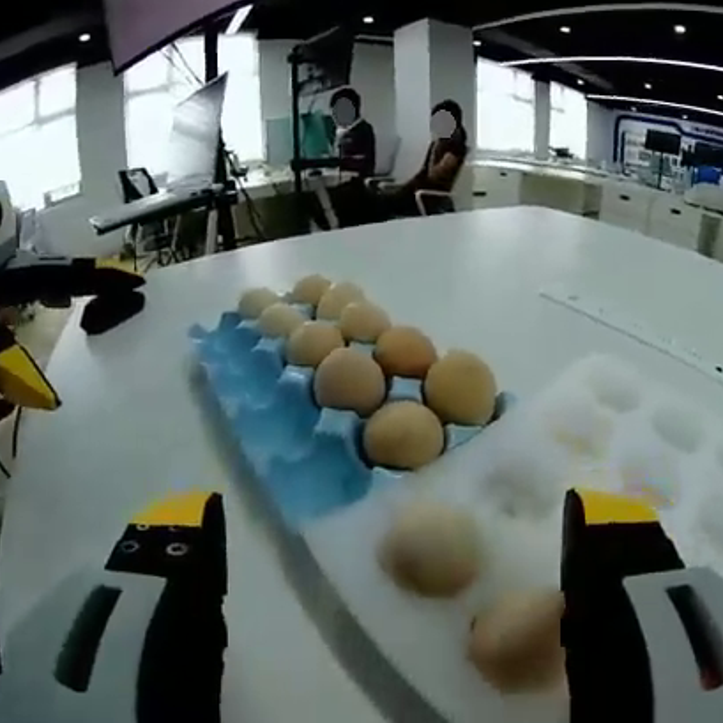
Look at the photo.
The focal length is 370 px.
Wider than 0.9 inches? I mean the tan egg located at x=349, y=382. Yes.
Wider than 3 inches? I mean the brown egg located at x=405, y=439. No.
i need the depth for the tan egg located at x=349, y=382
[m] 0.202 metres.
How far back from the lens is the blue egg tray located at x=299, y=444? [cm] 18.8 centimetres.
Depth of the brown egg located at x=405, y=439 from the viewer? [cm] 17.0 centimetres.
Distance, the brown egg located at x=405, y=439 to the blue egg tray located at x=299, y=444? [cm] 6.0 centimetres.
